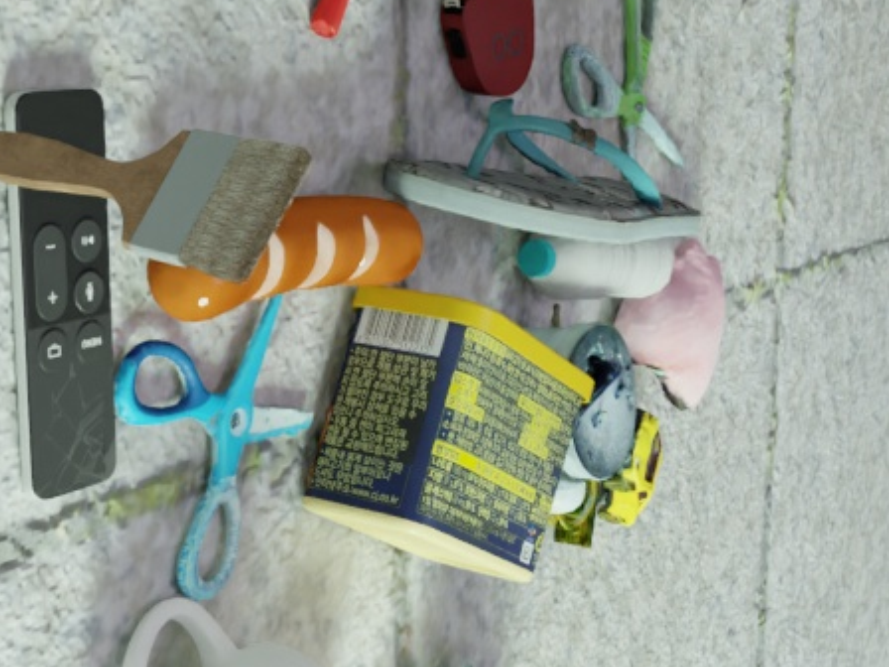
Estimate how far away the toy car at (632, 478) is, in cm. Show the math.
Opposite edges: (660, 425), (607, 520)
Real span across the view ≈ 6.3 cm
Span in the image = √((660 − 607)² + (520 − 425)²) = 109 px
Focal length ≈ 1820 px
Depth = focal length × real span ÷ span in the image = 1820 × 6.3 ÷ 109 = 105.2 cm
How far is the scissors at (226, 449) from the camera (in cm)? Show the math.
Opposite edges: (138, 343), (220, 589)
Real span across the view ≈ 10.6 cm
Span in the image = √((220 − 138)² + (589 − 343)²) = 259 px
Depth = focal length × real span ÷ span in the image = 1820 × 10.6 ÷ 259 = 74.5 cm
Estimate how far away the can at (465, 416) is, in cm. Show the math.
Opposite edges: (484, 305), (404, 551)
Real span across the view ≈ 12.1 cm
Span in the image = √((484 − 404)² + (551 − 305)²) = 259 px
Depth = focal length × real span ÷ span in the image = 1820 × 12.1 ÷ 259 = 85.0 cm
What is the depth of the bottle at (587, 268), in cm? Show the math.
Opposite edges: (516, 265), (673, 268)
Real span across the view ≈ 8.5 cm
Span in the image = √((673 − 516)² + (268 − 265)²) = 157 px
Depth = focal length × real span ÷ span in the image = 1820 × 8.5 ÷ 157 = 98.5 cm
